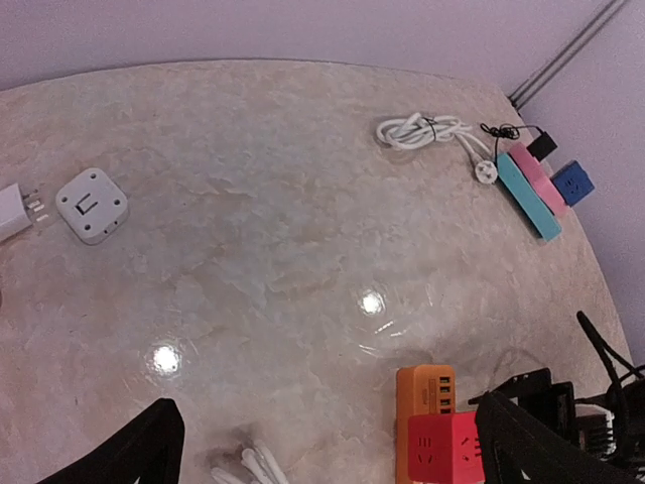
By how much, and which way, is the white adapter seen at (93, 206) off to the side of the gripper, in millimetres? That's 207 mm left.
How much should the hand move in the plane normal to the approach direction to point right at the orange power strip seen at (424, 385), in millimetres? Aligning the claw with the orange power strip seen at (424, 385) in gripper coordinates takes 92 mm right and 162 mm down.
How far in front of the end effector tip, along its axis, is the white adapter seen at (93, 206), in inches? 7.8 in or so.
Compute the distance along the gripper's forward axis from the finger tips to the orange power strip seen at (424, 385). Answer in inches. The orange power strip seen at (424, 385) is 5.9 in ahead.
